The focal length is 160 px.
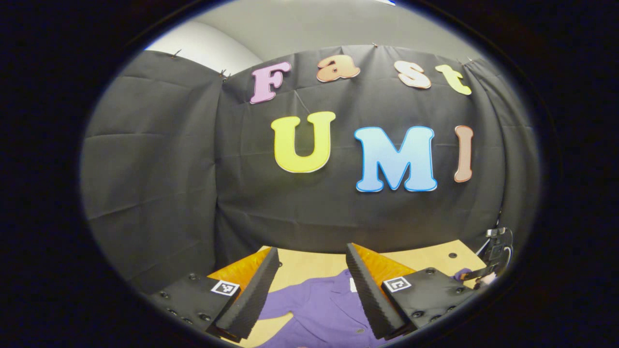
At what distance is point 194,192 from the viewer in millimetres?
803

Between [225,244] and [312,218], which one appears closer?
[312,218]

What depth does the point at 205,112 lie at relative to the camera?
0.879 m

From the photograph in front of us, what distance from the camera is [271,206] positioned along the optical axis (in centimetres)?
82.9

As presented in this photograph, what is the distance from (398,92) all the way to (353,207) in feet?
2.398

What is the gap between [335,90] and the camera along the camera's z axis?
0.716 metres

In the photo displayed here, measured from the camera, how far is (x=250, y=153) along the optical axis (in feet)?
2.909

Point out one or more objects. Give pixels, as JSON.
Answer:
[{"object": "shirt", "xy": [319, 309]}]

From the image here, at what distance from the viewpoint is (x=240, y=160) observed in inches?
35.85

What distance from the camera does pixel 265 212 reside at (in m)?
0.843

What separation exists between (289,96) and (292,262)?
1.040 m

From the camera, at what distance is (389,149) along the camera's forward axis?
62.2 cm

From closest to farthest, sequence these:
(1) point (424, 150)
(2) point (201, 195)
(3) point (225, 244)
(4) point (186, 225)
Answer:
(1) point (424, 150), (4) point (186, 225), (2) point (201, 195), (3) point (225, 244)

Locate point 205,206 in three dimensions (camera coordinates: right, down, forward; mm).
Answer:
(-732, 240, 874)

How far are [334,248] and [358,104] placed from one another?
869 mm

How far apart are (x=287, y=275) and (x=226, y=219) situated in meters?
0.685

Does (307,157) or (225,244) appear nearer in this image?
(307,157)

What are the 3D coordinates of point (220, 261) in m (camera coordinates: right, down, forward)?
(-0.712, 0.776, 0.880)
